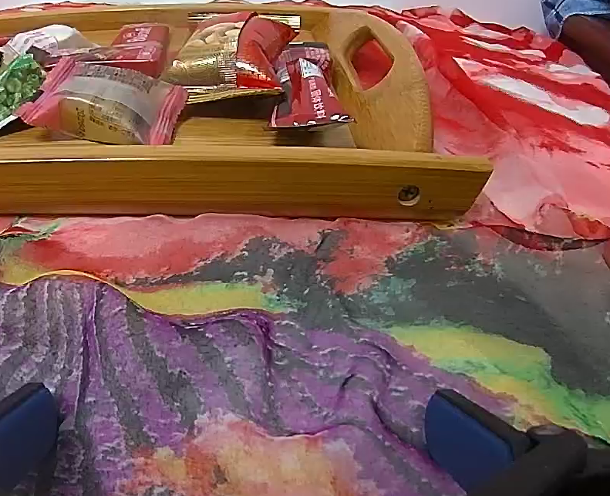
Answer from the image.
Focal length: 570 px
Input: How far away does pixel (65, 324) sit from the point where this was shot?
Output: about 157 mm
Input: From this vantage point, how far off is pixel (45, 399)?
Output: about 119 mm
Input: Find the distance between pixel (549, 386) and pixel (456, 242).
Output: about 68 mm
